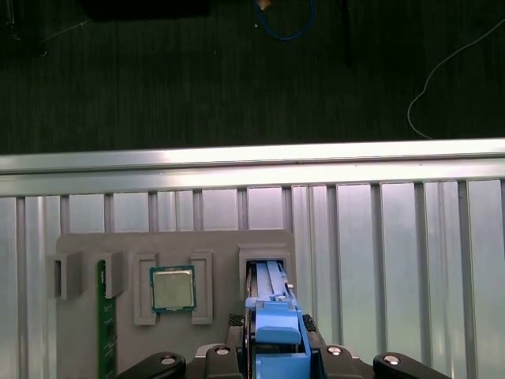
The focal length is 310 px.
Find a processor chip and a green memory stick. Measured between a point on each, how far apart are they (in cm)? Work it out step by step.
Processor chip: pixel (172, 288), depth ≈ 25.5 cm
Green memory stick: pixel (101, 317), depth ≈ 24.6 cm
Difference across the image ≈ 5.8 cm
Depth difference = 25.5 − 24.6 = 0.9 cm
Straight-line distance = √(difference across the image² + depth difference²) = √(5.8² + 0.9²) = 5.9 cm
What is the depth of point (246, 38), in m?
1.109
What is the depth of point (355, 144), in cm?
28.0
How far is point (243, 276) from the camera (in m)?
0.244
